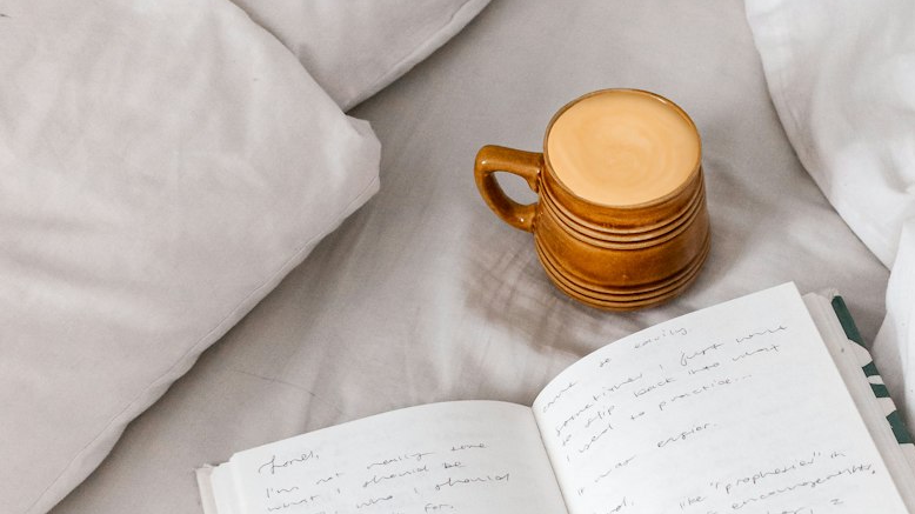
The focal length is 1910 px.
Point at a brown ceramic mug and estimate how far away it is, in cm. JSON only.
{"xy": [610, 199], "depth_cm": 90.3}
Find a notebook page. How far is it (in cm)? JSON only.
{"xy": [735, 511], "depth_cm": 86.3}
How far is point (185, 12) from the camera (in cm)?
90.6
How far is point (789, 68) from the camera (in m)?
1.024
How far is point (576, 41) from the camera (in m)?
1.069
